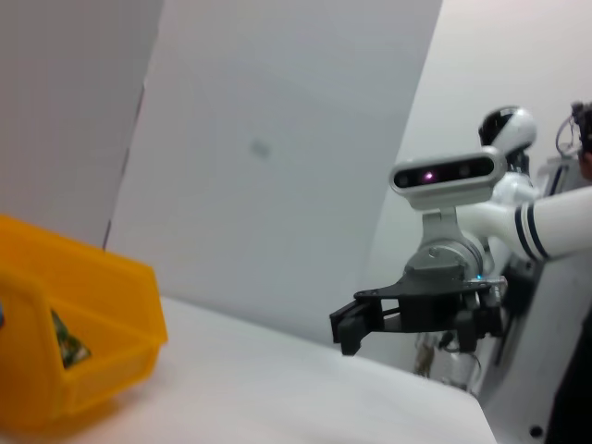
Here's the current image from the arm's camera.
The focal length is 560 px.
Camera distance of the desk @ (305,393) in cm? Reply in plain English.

The desk @ (305,393) sits about 63.4cm away.

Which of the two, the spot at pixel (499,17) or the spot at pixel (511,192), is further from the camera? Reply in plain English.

the spot at pixel (499,17)

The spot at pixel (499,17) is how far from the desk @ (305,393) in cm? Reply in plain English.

That's roughly 222.9cm.

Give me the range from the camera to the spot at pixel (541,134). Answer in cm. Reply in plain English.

Close to 237.3cm.

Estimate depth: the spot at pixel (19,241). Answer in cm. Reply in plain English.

55.8cm from the camera.

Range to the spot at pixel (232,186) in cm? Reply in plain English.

85.4cm or so.

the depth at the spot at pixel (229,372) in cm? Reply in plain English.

63.9cm, roughly.

